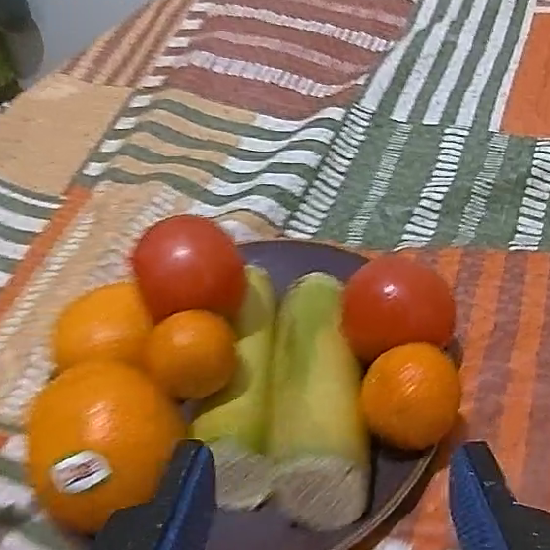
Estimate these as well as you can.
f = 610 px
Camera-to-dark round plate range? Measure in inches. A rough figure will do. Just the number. 8
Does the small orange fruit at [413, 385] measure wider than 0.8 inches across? Yes
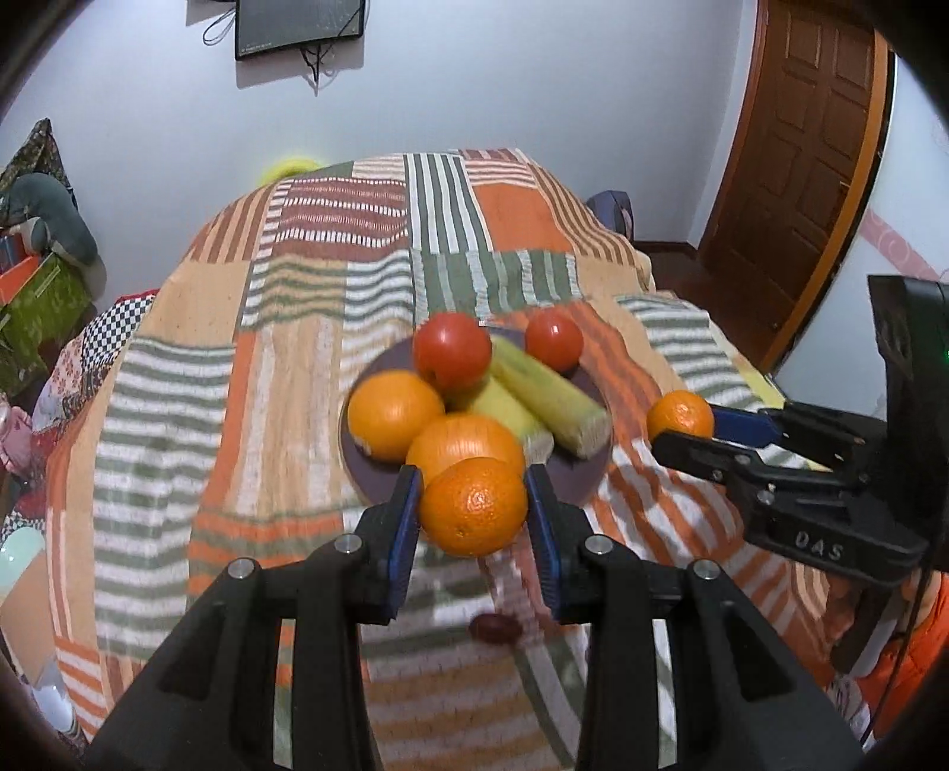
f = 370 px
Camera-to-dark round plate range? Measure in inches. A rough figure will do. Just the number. 9
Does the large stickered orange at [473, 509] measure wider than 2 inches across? No
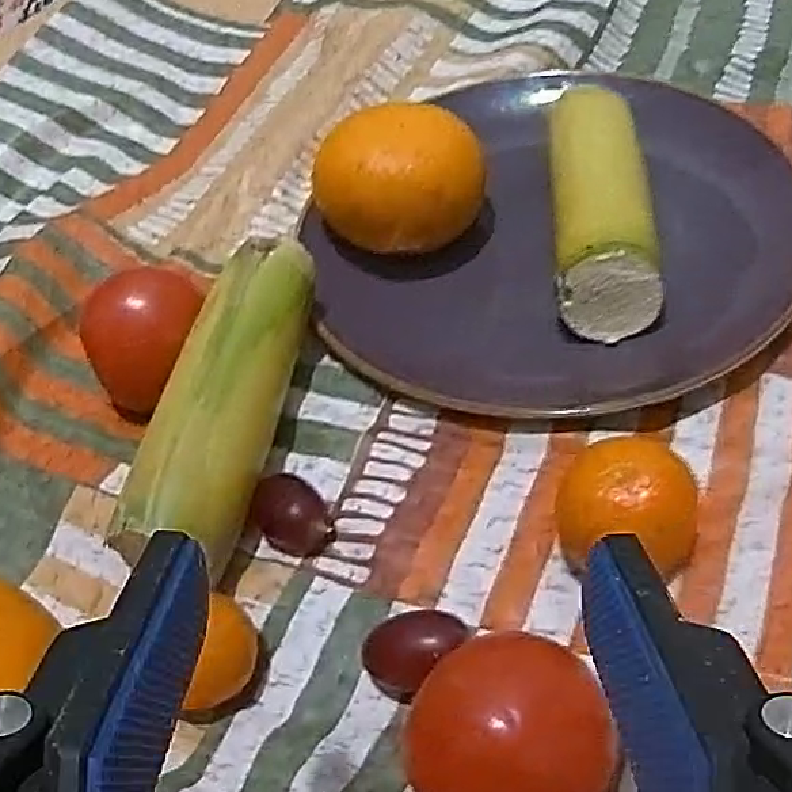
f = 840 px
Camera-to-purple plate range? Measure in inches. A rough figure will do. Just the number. 11
